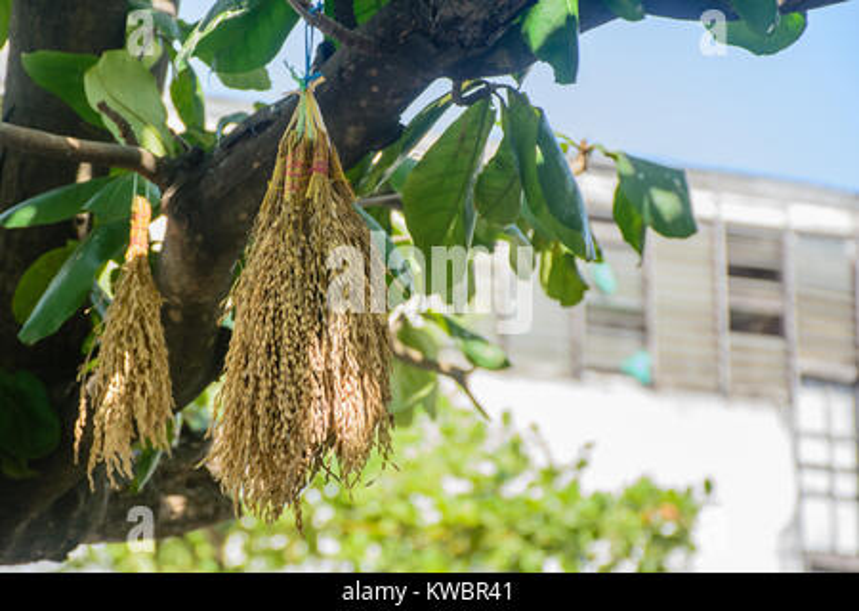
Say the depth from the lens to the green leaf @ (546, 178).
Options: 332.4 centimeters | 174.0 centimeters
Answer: 174.0 centimeters
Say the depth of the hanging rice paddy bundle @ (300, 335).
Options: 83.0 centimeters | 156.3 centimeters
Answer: 156.3 centimeters
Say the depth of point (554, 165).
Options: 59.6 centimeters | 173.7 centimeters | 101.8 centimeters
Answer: 173.7 centimeters
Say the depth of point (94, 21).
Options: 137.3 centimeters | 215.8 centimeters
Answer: 215.8 centimeters
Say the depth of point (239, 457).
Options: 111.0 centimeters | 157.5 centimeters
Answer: 157.5 centimeters
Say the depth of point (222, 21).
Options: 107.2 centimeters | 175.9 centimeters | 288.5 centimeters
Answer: 175.9 centimeters
